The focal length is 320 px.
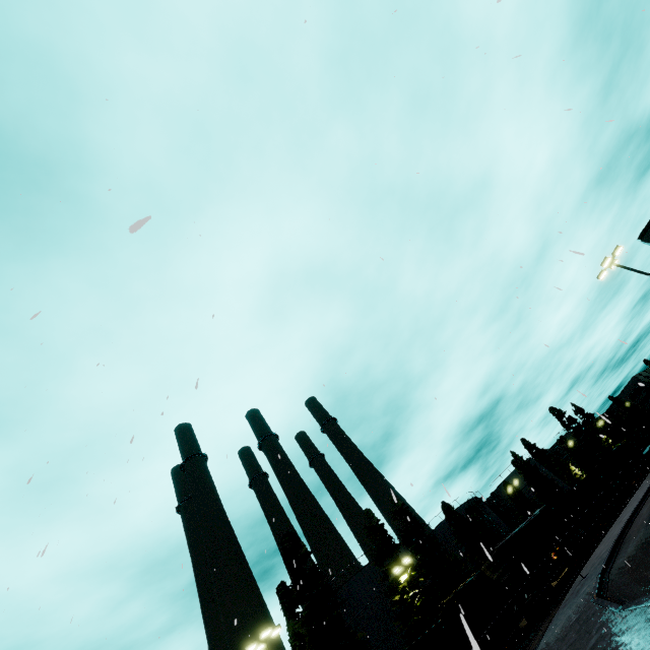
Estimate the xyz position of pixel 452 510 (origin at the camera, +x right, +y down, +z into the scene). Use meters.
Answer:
(18.63, 27.09, 47.50)

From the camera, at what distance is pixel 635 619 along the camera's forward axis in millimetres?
9883

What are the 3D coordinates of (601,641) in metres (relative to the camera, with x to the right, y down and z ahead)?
(9.28, 10.61, 10.90)

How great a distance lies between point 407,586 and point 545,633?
1464 centimetres

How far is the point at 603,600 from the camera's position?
14461 mm

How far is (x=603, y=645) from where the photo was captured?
10.5 m

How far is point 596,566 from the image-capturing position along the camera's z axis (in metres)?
23.1

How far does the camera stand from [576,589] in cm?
2302

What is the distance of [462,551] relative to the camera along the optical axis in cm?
4806

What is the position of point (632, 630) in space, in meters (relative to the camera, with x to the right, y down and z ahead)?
(8.93, 8.87, 9.45)

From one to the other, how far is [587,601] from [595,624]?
5978 mm

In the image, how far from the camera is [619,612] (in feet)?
38.0

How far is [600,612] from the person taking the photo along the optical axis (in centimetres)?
1355

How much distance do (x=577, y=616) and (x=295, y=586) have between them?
86.9ft

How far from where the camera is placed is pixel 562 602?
988 inches

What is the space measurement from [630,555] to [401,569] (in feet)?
70.9
